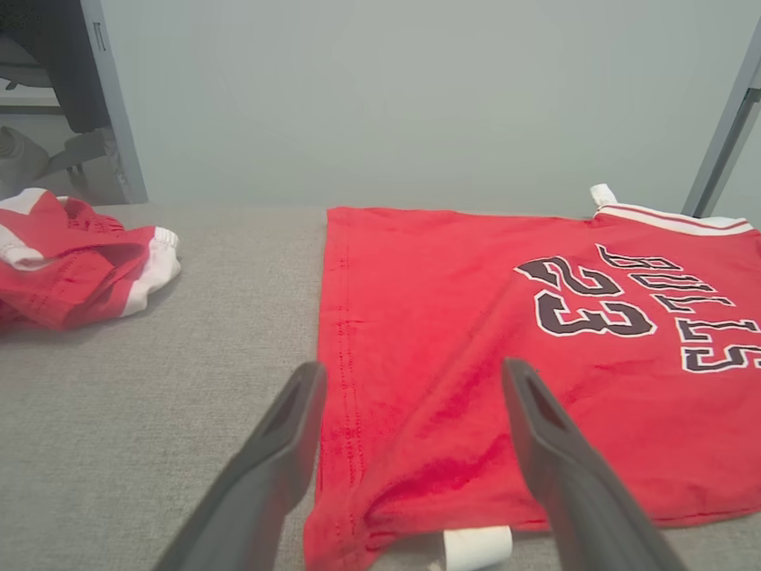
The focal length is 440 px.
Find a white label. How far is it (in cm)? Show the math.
Position in the image: (470, 551)
Edge pixels: (442, 555), (512, 550)
Size in the image = √((512 − 442)² + (555 − 550)²) = 70 px
Real size ≈ 2.6 cm
Depth = focal length × real size / size in the image = 440 × 2.6 / 70 = 16.3 cm
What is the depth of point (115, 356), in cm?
23.7
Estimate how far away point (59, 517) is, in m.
0.168
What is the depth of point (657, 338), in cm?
27.5
